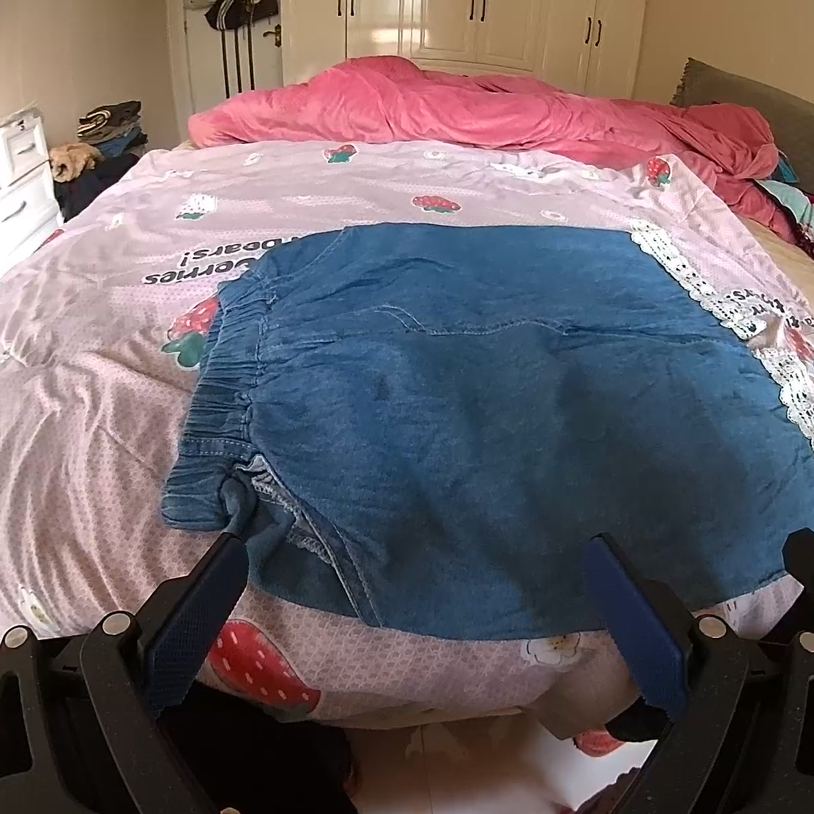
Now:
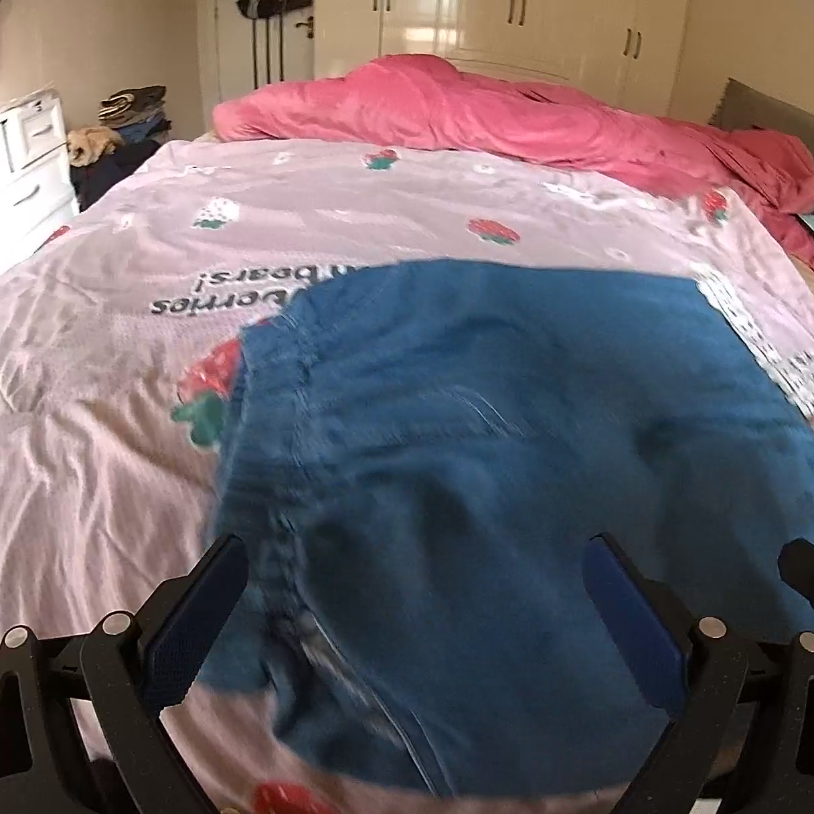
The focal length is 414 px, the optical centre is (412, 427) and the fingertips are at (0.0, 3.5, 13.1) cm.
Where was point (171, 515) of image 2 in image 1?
[159, 413]
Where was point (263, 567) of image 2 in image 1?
[226, 426]
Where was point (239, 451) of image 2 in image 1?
[213, 359]
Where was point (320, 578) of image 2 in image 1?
[269, 429]
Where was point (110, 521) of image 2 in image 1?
[110, 422]
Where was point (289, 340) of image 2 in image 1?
[256, 288]
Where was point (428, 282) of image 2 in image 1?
[369, 239]
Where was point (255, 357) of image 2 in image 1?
[229, 302]
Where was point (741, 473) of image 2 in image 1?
[658, 369]
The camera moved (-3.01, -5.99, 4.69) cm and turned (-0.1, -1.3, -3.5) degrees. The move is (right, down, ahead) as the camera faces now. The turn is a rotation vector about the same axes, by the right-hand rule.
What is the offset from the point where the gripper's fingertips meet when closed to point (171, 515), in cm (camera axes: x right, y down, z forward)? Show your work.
Same point in image 1: (159, 413)
Lens distortion: too large to triangulate
Depth ≈ 16.9 cm
Right of the camera ≈ -11.5 cm
Down from the camera ≈ 4.2 cm
From the fingertips = (right, down, depth) − fingertips = (-11.5, 4.2, 16.9) − (0.0, 3.5, 13.1) = (-11.5, 0.7, 3.8) cm
Would the fingertips close on that exact spot? no
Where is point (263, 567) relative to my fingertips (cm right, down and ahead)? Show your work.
Same point in image 1: (226, 426)
Lens distortion: too large to triangulate
Depth ≈ 14.6 cm
Right of the camera ≈ -5.8 cm
Down from the camera ≈ 5.4 cm
From the fingertips = (right, down, depth) − fingertips = (-5.8, 5.4, 14.6) − (0.0, 3.5, 13.1) = (-5.8, 1.9, 1.5) cm
Would the fingertips close on that exact spot? no
